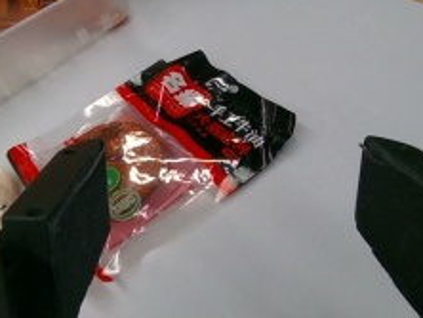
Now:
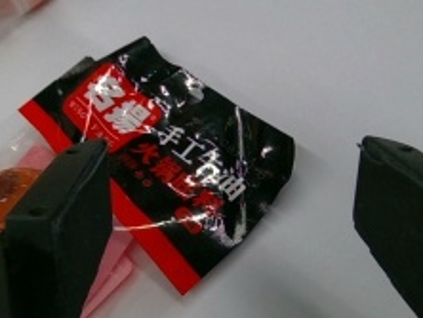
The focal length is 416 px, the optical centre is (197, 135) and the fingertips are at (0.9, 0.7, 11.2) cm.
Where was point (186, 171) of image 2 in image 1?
[228, 130]
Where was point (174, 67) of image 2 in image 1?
[219, 70]
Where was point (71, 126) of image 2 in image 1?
[152, 100]
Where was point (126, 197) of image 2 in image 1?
[191, 140]
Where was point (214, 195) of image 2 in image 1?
[245, 143]
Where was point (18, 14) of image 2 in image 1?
[104, 29]
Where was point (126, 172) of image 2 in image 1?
[190, 128]
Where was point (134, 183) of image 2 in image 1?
[196, 134]
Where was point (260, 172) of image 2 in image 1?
[273, 133]
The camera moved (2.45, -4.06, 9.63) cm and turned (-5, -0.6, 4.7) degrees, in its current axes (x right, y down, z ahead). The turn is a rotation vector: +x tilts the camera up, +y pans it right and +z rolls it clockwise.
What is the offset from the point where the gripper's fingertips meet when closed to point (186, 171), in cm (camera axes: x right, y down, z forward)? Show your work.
In image 1: (228, 130)
Lens distortion: small
With the camera's turn undone = (228, 130) rotated by (5, 0.6, -4.7) degrees = (231, 91)
Parallax in y = 91 − 171 = -80 px
Pixels from centre = 91 − 135 = -44 px
Depth = (focal length × move down − pixels from centre × move ahead) ÷ parallax = (416 × (-4.06) − (-44) × 9.63) ÷ (-80) = (-1688.96 − (-423.72)) ÷ (-80) = -1265.24 ÷ (-80) = 15.8 cm
Right of the camera = (x − centre x) × depth ÷ focal length = (186 − 197) × 15.8 ÷ 416 = -0.4 cm
Down from the camera = (y − centre y) × depth ÷ focal length = (171 − 135) × 15.8 ÷ 416 = 1.4 cm
Offset = (right, down, depth) − fingertips = (-0.4, 1.4, 15.8) − (0.9, 0.7, 11.2) = (-1.3, 0.7, 4.6) cm
Between the fingers? no
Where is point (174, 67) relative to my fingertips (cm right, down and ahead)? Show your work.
In image 1: (219, 70)
Lens distortion: small
With the camera's turn undone = (219, 70) rotated by (5, 0.6, -4.7) degrees = (217, 30)
Parallax in x = 217 − 174 = 43 px
Pixels from centre = 217 − 197 = 20 px
Depth = (focal length × move right − pixels from centre × move ahead) ÷ parallax = (416 × 2.45 − 20 × 9.63) ÷ 43 = (1019.2 − 192.6) ÷ 43 = 826.6 ÷ 43 = 19.2 cm
Right of the camera = (x − centre x) × depth ÷ focal length = (174 − 197) × 19.2 ÷ 416 = -1.1 cm
Down from the camera = (y − centre y) × depth ÷ focal length = (67 − 135) × 19.2 ÷ 416 = -3.1 cm
Offset = (right, down, depth) − fingertips = (-1.1, -3.1, 19.2) − (0.9, 0.7, 11.2) = (-2.0, -3.8, 8.0) cm
Between the fingers? no
